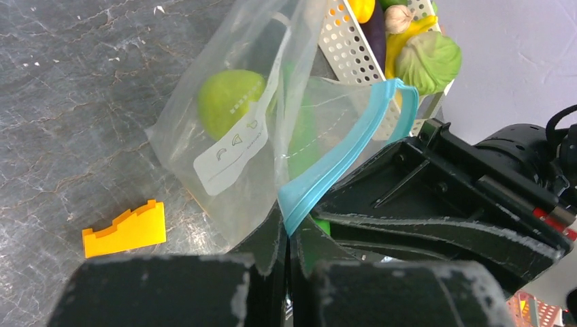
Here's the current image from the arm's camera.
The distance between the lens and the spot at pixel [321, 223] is 15.7 cm.
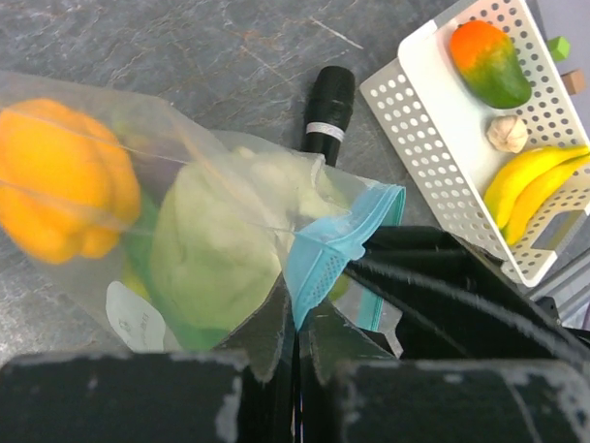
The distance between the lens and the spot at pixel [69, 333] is 33.1 cm.
